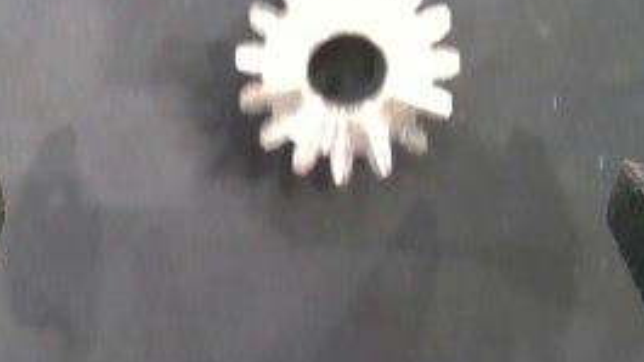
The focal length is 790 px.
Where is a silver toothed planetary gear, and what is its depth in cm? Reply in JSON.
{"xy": [351, 64], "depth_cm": 16.8}
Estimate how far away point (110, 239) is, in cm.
18.7
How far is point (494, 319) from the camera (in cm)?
18.6
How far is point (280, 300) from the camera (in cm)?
18.8
